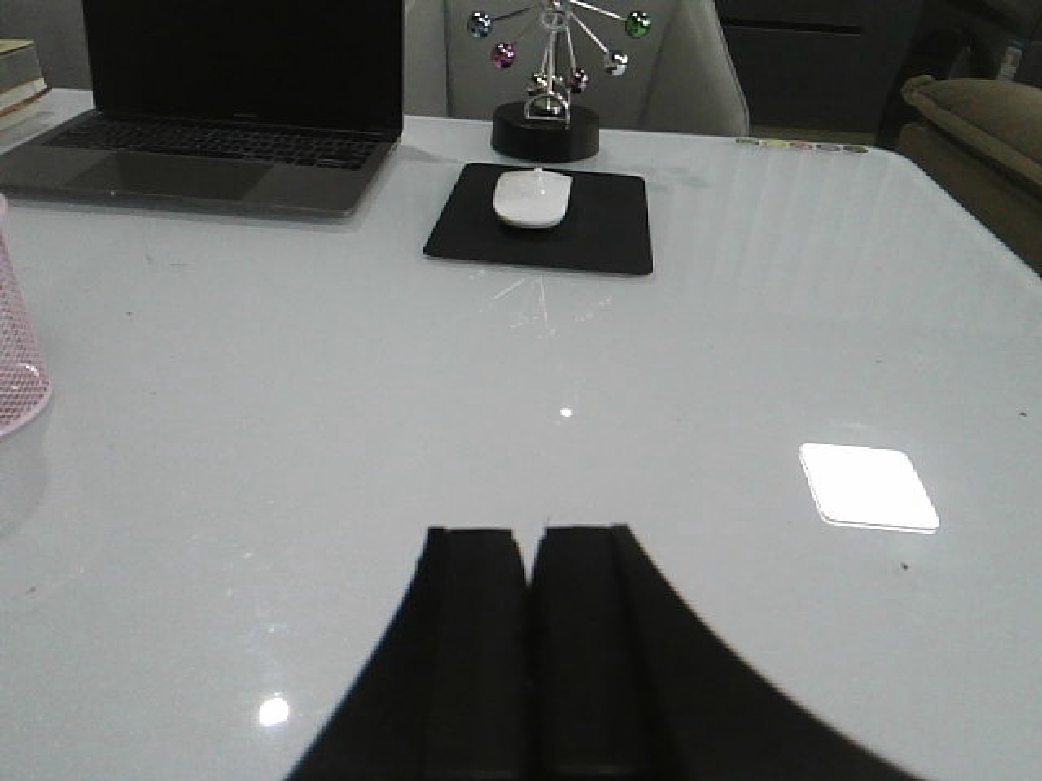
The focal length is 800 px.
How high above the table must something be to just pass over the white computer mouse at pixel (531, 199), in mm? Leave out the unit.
27

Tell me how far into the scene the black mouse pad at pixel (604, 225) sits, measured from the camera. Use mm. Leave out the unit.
628

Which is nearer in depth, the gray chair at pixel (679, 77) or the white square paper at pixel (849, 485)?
white square paper

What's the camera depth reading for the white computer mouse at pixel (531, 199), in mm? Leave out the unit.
609

